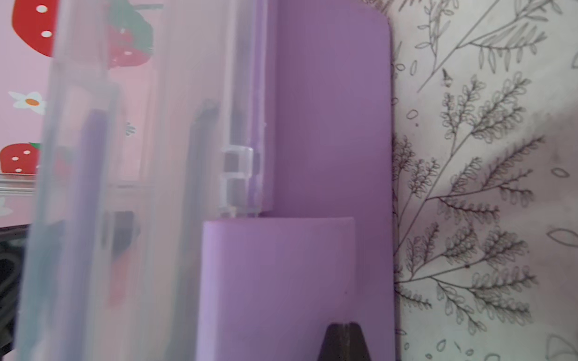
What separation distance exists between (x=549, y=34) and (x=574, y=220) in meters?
0.054

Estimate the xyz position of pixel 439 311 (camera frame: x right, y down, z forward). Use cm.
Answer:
(6.1, 4.9, 12.0)

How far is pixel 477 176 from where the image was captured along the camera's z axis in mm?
105

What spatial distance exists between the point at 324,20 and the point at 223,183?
0.255 feet

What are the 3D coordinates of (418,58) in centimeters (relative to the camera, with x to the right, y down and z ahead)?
(6.0, -5.3, 13.4)

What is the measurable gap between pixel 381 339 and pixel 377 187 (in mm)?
61

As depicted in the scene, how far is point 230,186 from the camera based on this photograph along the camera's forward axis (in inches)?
4.17

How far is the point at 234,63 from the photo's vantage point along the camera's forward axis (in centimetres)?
11.0

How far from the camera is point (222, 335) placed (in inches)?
3.79

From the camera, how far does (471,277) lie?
107mm

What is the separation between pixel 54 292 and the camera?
103 mm

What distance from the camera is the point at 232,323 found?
0.318ft

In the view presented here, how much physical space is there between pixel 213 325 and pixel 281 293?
0.066 feet

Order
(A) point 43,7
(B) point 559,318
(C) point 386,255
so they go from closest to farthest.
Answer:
1. (B) point 559,318
2. (C) point 386,255
3. (A) point 43,7

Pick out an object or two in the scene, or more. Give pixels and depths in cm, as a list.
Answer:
- lilac latch [276, 303]: 10.0 cm

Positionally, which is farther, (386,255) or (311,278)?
(386,255)

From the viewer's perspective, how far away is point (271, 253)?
3.95 inches
